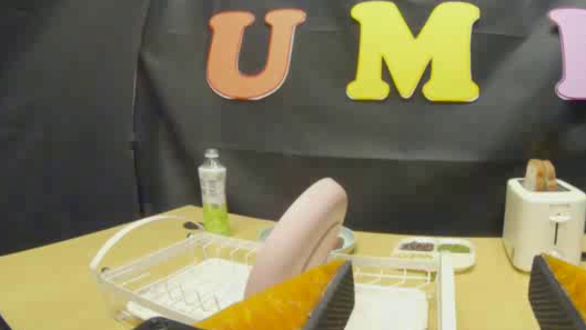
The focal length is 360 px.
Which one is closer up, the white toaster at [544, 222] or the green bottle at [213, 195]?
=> white toaster
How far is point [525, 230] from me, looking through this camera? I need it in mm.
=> 479
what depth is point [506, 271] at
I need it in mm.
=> 503
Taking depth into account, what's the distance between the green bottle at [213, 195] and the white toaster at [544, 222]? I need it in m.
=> 0.615
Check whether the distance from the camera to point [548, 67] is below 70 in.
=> Yes.
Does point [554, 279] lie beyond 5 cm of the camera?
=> Yes.
